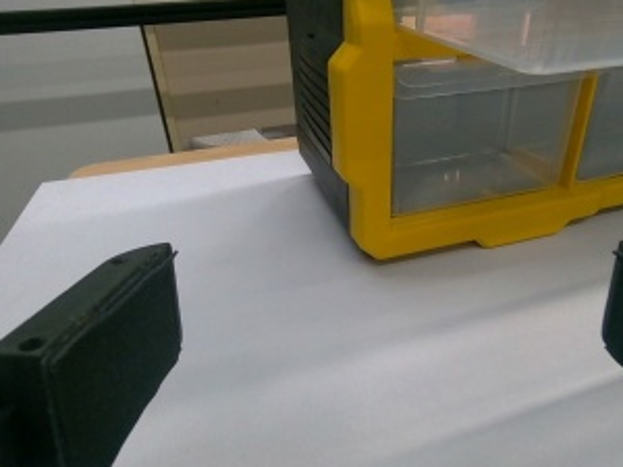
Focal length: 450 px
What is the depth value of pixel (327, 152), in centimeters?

26.4 cm

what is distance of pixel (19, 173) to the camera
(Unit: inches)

51.4 in

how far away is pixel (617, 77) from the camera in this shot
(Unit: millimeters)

238 mm

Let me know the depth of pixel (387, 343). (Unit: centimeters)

19.7 cm

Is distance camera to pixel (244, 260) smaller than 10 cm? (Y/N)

N

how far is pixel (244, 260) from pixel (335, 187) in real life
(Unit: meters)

0.068 m

